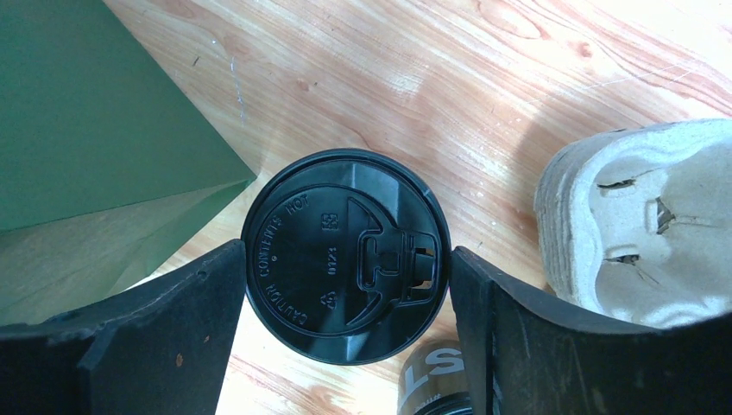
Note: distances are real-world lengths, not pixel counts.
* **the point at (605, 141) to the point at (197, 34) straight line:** 0.245 metres
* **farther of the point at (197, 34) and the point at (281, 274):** the point at (197, 34)
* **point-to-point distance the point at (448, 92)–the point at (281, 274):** 0.166 metres
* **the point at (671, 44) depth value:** 0.234 metres
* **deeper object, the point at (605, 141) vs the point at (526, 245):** the point at (526, 245)
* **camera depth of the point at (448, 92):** 0.240 metres
